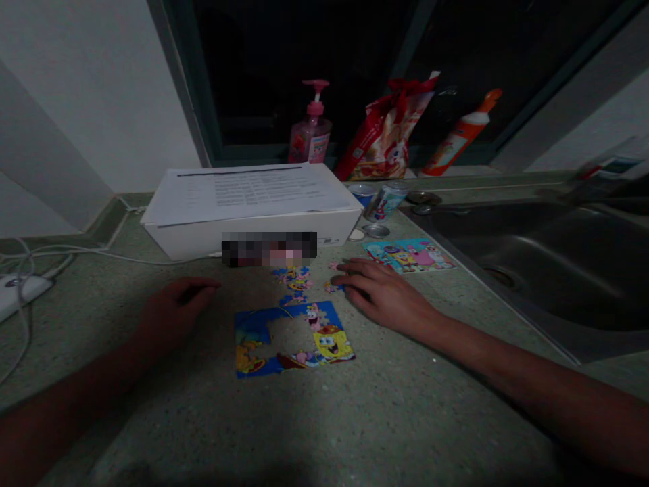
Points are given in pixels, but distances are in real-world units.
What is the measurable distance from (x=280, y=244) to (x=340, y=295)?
149mm

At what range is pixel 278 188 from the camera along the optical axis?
374mm

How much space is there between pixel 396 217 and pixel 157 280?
543 millimetres

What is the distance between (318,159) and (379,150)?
5.49 inches

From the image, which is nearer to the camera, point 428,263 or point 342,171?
point 428,263

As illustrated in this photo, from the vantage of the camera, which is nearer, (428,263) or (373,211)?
(428,263)

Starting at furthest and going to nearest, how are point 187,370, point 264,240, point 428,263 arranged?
point 428,263 > point 264,240 > point 187,370

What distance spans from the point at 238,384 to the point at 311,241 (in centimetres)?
27.7

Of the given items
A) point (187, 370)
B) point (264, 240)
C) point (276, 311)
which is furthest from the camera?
point (264, 240)

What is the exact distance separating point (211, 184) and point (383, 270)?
359 millimetres

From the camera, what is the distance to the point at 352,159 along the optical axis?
1.851ft

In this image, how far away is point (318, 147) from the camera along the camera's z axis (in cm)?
49.2

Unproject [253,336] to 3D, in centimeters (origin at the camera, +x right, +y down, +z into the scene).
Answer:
(-9.8, 17.1, 27.7)

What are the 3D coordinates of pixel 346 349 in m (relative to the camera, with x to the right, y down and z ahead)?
(0.027, 0.187, 0.294)

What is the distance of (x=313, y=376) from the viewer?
0.855 feet

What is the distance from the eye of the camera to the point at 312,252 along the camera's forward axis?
0.377 meters

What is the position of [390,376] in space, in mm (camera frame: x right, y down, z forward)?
(78, 217, 284)

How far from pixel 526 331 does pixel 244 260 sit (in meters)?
0.445

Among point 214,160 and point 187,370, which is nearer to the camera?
point 187,370

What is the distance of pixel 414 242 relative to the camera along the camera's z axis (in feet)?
1.642

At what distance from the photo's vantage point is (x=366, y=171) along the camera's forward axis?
22.13 inches

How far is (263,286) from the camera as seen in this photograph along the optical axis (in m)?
0.342

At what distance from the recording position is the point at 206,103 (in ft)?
1.372
